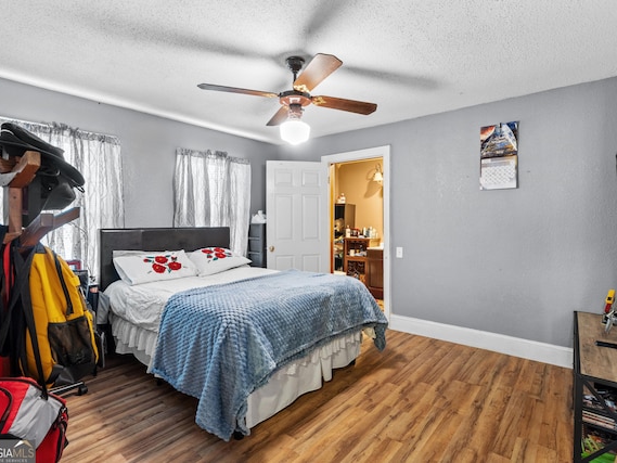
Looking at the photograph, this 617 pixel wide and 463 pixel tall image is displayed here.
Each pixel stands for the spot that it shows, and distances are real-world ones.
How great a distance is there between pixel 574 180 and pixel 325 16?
260 centimetres

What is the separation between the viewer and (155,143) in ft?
12.9

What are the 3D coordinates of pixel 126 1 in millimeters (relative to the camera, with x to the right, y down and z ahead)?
(-1009, -1274, 1918)

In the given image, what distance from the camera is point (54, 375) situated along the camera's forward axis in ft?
3.76

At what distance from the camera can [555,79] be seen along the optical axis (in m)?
2.89

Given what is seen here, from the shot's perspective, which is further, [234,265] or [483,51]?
[234,265]

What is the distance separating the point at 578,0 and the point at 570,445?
251 cm

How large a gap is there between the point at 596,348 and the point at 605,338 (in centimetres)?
27

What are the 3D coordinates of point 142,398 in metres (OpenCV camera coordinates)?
(-1.22, 1.23, 2.55)

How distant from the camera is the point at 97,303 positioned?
311 cm

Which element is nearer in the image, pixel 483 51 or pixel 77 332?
pixel 77 332

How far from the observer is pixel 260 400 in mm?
2202

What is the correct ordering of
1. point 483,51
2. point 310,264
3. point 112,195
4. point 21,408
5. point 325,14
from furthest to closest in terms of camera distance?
point 310,264 → point 112,195 → point 483,51 → point 325,14 → point 21,408

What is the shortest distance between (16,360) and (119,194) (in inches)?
109

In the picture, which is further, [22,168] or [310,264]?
[310,264]

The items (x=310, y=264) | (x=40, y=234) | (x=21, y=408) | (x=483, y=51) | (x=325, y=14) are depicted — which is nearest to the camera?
(x=21, y=408)

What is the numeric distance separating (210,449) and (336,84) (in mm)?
2849

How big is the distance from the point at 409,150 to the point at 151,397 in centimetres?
353

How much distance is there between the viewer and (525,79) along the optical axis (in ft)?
9.50

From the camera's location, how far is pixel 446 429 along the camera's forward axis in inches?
85.1

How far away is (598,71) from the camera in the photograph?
8.88 ft

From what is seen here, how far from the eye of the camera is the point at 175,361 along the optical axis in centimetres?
233

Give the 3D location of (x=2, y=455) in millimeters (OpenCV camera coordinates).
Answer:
(-797, 586, 907)
